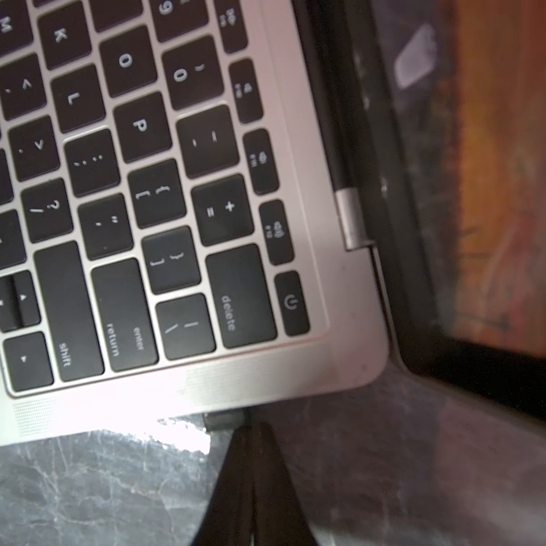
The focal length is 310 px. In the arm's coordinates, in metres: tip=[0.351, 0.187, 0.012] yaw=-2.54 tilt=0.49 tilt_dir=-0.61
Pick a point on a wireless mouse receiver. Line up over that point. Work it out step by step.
Wireless mouse receiver: pixel (223, 422)
Going straight down, the gripper lands at: (252, 437)
Gap right in the image ≈ -0.009 m
Gap up in the image ≈ 0.004 m
Image right, in the arm's axes = (cos(yaw), sin(yaw)) = (cos(-2.54), sin(-2.54)) = (-0.824, -0.566)
Image up, in the arm's axes = (-sin(yaw), cos(yaw)) = (0.566, -0.824)
Move = gap right · image right + gap up · image up = -0.009 · (-0.824, -0.566) + 0.004 · (0.566, -0.824) = (0.010, 0.002) m
Target = tip + move = (0.351, 0.187) + (0.010, 0.002) = (0.361, 0.189) m
Distance to move = √(0.010² + 0.002²) = 0.010 m
Lined up before the move (within 0.02 m)? 0.010 < 0.02, so yes
